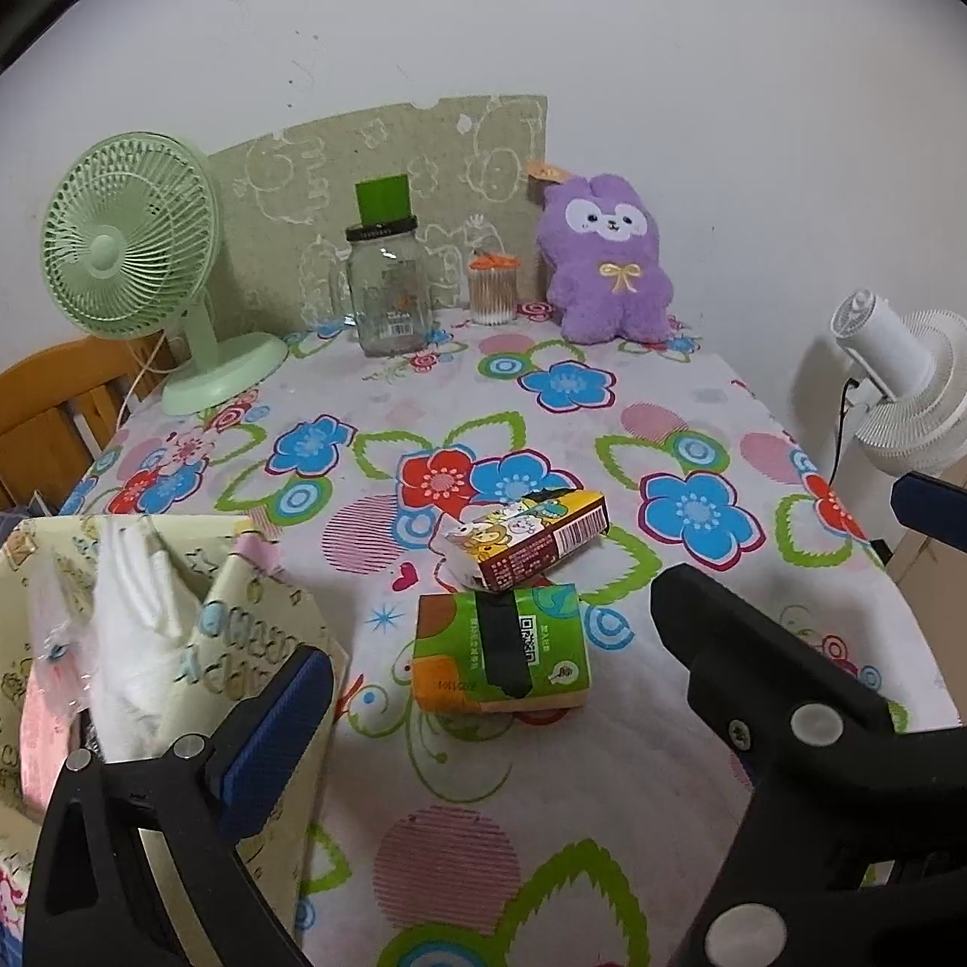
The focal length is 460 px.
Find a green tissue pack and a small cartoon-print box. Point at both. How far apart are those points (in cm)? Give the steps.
Green tissue pack: pixel (501, 646), depth ~ 18.7 cm
Small cartoon-print box: pixel (526, 536), depth ~ 20.3 cm
Offset in the image plane ~ 4.7 cm
Depth offset = 20.3 - 18.7 = 1.6 cm
Distance = sqrt(offset in the image plane**2 + depth offset**2) = sqrt(4.7**2 + 1.6**2) = 5.0 cm
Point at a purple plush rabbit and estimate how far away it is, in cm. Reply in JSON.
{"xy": [606, 260], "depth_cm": 40.6}
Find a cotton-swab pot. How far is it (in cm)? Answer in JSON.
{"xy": [493, 291], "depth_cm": 46.4}
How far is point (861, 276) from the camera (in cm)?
52.0
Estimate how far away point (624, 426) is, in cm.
33.5
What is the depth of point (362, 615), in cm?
22.4
